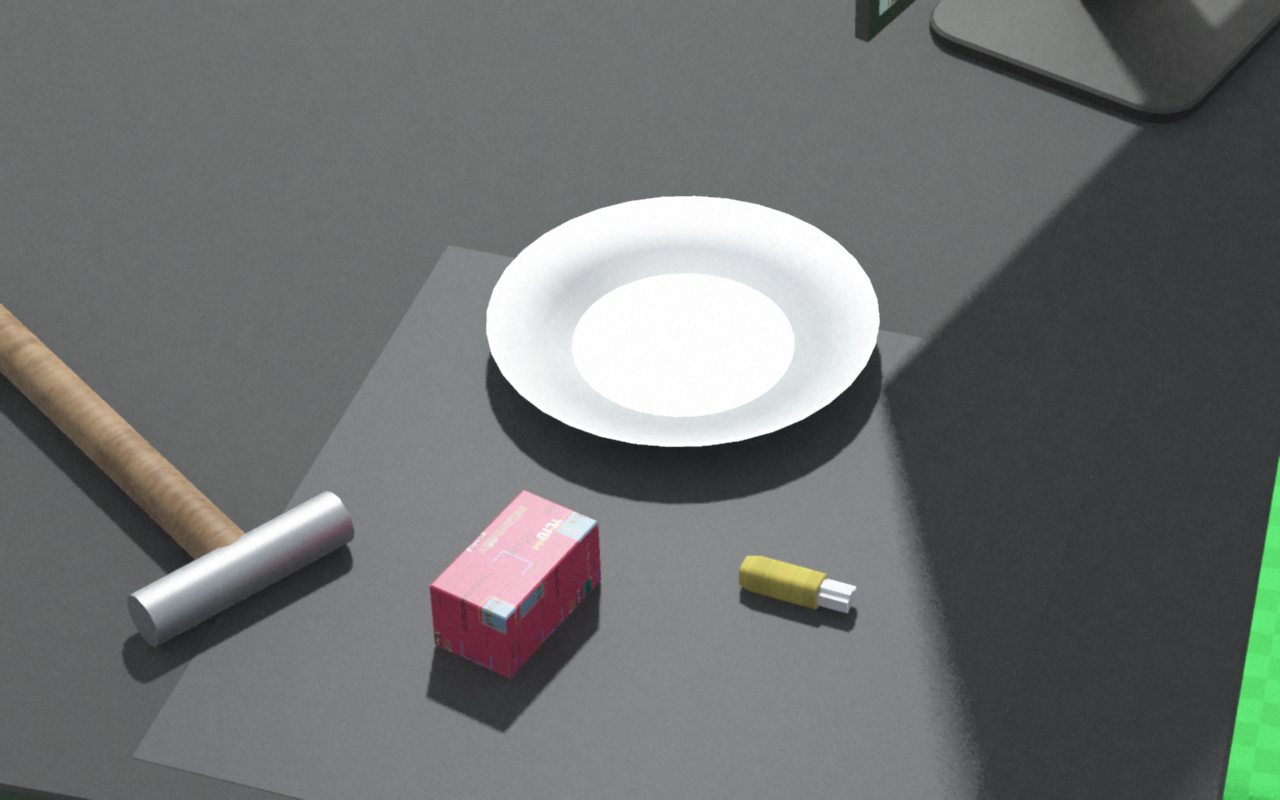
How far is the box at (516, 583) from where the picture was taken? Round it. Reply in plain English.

Looks like 1.5 m.

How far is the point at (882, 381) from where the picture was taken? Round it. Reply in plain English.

Looks like 1.7 m.

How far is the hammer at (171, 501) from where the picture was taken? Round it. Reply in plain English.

Looks like 1.6 m.

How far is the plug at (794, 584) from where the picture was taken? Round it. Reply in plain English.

Looks like 1.6 m.

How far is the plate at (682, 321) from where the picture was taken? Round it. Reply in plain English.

Looks like 1.7 m.

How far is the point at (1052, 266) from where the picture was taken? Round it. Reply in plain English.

Looks like 1.8 m.

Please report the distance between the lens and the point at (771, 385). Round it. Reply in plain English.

It's roughly 1.7 m from the lens.

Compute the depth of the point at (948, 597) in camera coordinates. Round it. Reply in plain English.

It's roughly 1.6 m from the lens.

